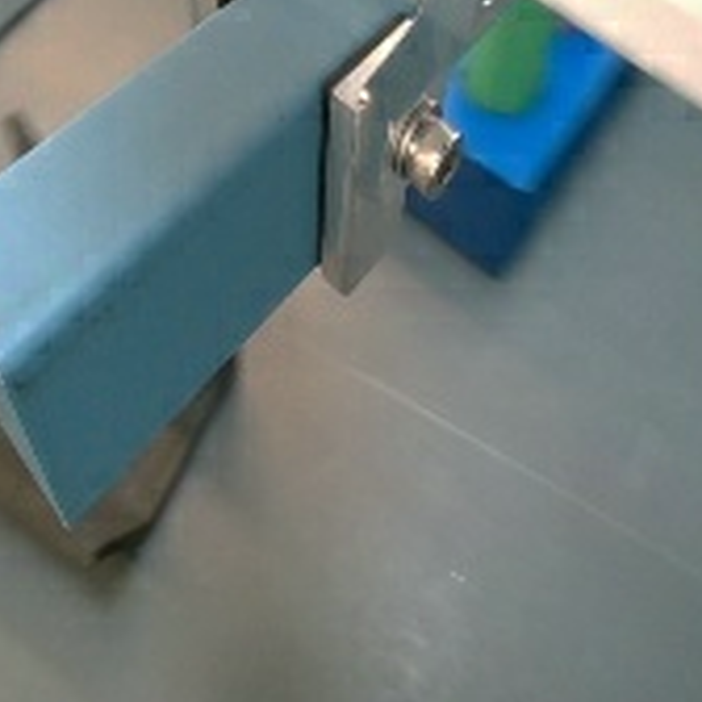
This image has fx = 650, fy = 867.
depth reading for the surface at column 683, row 541	29.9 centimeters
camera-to-surface at column 144, row 382 distance	10.5 centimeters
the surface at column 102, row 14 depth	44.4 centimeters
depth to the surface at column 495, row 499	30.1 centimeters
the surface at column 269, row 173 depth estimate	10.5 centimeters
the surface at column 269, row 173–the surface at column 683, row 541 distance	26.2 centimeters
distance the surface at column 495, row 499 to the surface at column 144, row 382	22.4 centimeters
the surface at column 357, row 499 distance to camera	29.6 centimeters
